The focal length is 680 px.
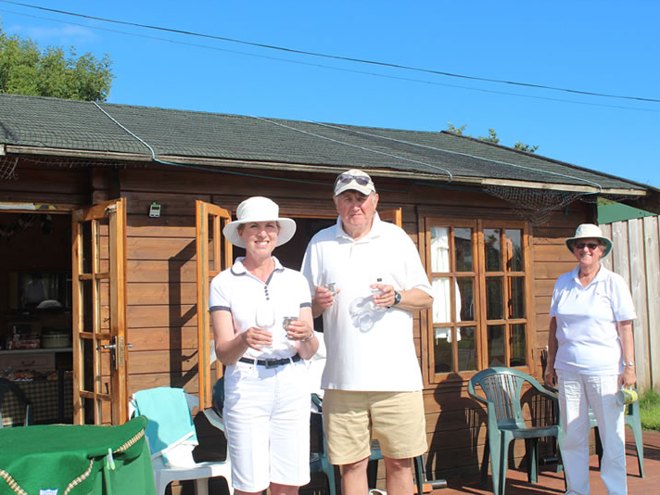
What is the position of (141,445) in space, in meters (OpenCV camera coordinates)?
(-0.70, 0.73, 2.53)

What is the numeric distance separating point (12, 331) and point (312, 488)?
533cm

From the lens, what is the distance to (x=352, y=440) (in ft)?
9.45

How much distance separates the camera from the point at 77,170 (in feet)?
15.1

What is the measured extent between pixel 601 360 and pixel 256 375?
2358 mm

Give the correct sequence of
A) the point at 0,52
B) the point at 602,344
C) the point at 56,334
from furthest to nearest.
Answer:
the point at 0,52 > the point at 56,334 > the point at 602,344

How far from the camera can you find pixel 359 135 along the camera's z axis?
712cm

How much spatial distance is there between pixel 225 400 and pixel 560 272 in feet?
13.9

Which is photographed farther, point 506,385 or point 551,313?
point 506,385

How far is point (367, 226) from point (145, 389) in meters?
2.23

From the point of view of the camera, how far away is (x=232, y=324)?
2.70 meters

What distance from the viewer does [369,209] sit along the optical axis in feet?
9.85

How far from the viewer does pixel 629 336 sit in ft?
13.4

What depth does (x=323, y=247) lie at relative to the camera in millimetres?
3049

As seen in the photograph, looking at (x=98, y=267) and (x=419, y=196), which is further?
(x=419, y=196)

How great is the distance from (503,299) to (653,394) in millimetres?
2987

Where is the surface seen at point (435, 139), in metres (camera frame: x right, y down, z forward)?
(1.20, -1.23, 7.80)

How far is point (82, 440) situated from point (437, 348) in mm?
3634

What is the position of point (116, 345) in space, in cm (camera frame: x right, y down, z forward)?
(-133, 61, 423)

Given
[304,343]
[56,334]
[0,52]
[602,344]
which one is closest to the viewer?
[304,343]

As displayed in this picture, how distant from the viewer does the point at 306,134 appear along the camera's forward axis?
6.34 m

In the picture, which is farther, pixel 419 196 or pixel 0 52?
pixel 0 52

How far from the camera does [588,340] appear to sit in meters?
4.10
